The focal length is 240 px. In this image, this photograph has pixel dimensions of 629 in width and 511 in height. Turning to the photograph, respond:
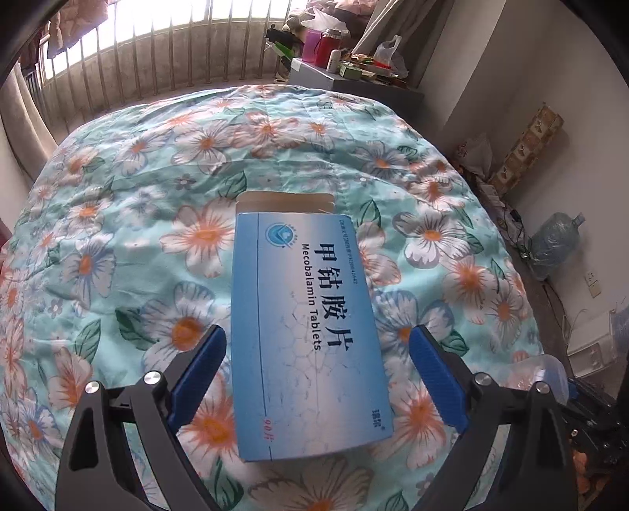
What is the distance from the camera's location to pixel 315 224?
13.7 cm

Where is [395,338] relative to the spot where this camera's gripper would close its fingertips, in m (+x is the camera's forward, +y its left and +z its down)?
(0.016, -0.053, 0.013)

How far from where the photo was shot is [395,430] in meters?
0.116

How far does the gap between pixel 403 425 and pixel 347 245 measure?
0.116 metres

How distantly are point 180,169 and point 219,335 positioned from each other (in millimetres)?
152

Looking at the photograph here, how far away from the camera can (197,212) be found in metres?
0.164

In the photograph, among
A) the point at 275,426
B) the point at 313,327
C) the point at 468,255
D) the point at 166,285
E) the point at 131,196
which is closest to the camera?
the point at 275,426

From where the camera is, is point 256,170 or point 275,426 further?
point 256,170

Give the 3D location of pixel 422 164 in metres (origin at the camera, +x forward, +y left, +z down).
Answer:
(0.241, -0.123, -0.116)

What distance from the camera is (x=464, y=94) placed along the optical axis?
79.7 centimetres

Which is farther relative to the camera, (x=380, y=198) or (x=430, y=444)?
(x=380, y=198)

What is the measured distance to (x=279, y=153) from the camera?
201 millimetres

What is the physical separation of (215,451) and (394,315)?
0.457 feet

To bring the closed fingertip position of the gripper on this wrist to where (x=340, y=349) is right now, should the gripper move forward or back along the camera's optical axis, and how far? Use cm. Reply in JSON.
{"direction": "back", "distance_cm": 2.8}

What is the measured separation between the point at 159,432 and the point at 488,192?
151.0 cm

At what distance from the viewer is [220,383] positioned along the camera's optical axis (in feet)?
0.373

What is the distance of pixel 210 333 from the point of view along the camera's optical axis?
0.320 feet

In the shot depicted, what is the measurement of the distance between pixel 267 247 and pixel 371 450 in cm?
13.1

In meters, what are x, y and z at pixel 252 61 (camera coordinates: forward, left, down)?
(1.423, 0.508, -1.683)

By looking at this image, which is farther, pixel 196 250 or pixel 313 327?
pixel 196 250

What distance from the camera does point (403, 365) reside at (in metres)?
0.138

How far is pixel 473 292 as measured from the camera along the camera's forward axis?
0.167 metres

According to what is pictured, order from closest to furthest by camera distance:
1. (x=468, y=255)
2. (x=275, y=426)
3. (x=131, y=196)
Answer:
(x=275, y=426), (x=131, y=196), (x=468, y=255)

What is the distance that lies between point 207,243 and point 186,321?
0.181 feet

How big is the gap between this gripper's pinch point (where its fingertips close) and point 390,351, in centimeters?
5.3

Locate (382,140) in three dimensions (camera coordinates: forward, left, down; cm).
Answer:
(24.3, -7.8, -14.3)

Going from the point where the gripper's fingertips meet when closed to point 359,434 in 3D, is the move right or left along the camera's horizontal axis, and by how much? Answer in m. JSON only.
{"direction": "right", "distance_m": 0.019}
